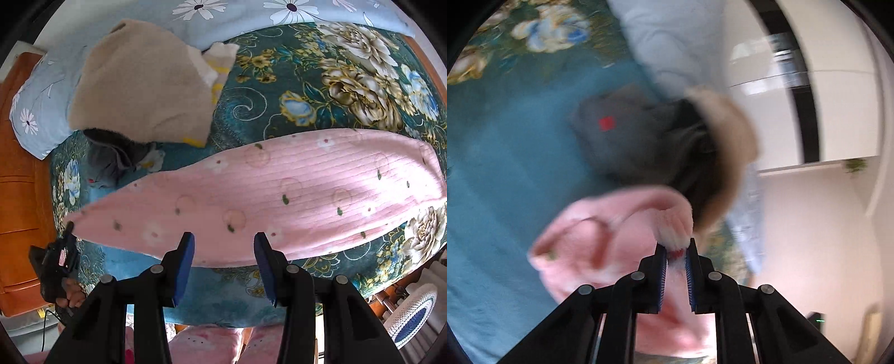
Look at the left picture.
1. the camera and the floral teal bedspread at column 293, row 83 less than 13 centimeters apart?
no
2. What's the z-distance of pixel column 160, row 151 from the camera, in centimetres? No need to be exact.
40 centimeters
3. What depth would a depth sensor at the camera report for pixel column 85, row 257, in centimetres? No need to be exact.
54 centimeters
4. what is distance of pixel column 280, row 69 to the camera
In centimetres, please. No need to be exact.
31 centimeters
5. Hey, which is nearer the camera, pixel column 332, row 261 or pixel column 251, row 89?
pixel column 332, row 261
